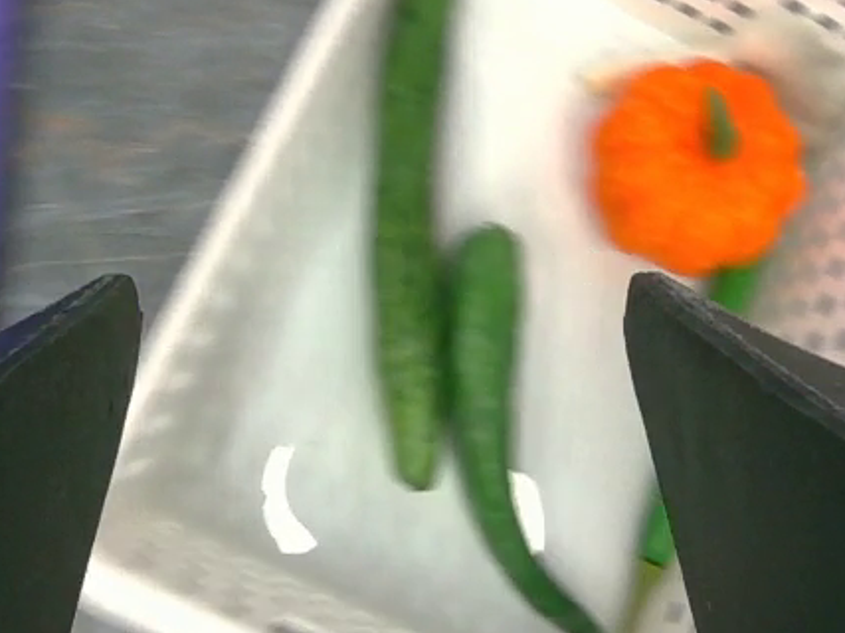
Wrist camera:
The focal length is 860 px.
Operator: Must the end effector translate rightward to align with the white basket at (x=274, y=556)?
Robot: No.
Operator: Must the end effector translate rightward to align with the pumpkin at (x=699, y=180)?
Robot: Yes.
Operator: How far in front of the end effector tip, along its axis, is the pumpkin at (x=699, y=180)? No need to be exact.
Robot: 12 cm ahead.
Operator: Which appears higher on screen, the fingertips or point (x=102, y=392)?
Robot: In the camera image, the fingertips appear higher than point (x=102, y=392).
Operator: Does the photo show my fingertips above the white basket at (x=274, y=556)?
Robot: Yes.
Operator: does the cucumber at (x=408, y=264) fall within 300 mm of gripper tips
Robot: Yes.
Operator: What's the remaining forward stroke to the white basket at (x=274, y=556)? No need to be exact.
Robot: Estimated 1 cm.
